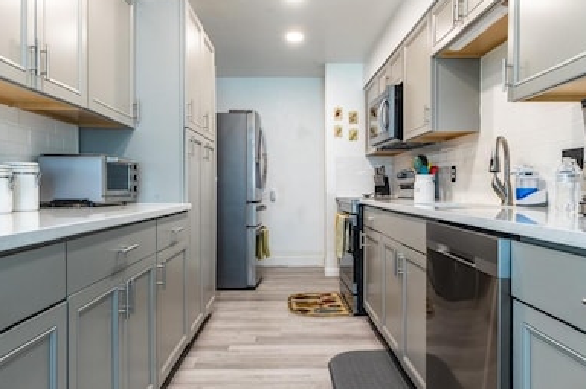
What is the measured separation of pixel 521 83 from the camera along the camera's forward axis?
72.8 inches

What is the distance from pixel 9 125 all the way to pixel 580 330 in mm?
2218

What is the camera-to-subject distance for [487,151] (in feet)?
9.32

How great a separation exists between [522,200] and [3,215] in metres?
2.22

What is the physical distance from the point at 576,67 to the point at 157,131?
7.07 ft

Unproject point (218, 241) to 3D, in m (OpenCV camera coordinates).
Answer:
(-0.77, 0.49, 4.61)

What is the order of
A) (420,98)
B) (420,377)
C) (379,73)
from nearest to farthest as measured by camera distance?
1. (420,377)
2. (420,98)
3. (379,73)

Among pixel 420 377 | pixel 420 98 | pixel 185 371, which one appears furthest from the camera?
pixel 420 98

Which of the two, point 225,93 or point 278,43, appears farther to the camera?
point 225,93

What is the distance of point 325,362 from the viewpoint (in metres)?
2.67

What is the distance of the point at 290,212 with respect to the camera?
6043 millimetres

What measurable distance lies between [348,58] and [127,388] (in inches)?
175

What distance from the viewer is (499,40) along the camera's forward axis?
2.58 m

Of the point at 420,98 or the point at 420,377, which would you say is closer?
the point at 420,377

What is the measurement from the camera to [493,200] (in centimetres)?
272

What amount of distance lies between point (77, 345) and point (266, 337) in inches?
77.0

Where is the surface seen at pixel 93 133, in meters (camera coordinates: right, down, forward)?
(-1.21, -0.37, 2.70)

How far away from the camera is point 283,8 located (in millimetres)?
3830

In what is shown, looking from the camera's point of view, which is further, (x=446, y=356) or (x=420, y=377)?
(x=420, y=377)

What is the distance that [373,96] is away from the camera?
4.70m

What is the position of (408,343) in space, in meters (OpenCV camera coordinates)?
(0.59, 0.76, 2.30)

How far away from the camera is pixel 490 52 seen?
2780 millimetres

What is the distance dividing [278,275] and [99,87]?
359cm
